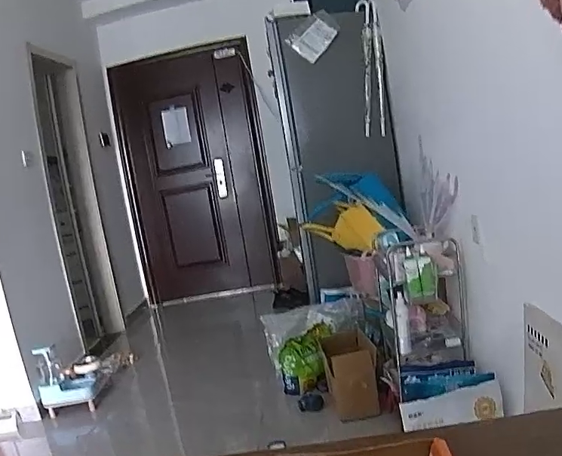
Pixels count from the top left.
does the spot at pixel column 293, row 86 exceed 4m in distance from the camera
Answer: nope
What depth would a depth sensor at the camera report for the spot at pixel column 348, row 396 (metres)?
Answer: Estimated at 2.05m.
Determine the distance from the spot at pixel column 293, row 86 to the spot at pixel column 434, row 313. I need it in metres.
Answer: They're about 1.50m apart.
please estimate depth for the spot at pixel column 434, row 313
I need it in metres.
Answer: Looks like 1.82m.
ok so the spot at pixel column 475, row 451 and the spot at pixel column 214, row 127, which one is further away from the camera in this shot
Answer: The spot at pixel column 214, row 127, it's more distant.
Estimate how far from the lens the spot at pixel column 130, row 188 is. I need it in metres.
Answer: That's 4.65m.
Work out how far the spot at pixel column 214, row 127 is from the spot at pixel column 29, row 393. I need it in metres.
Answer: That's roughly 2.71m.
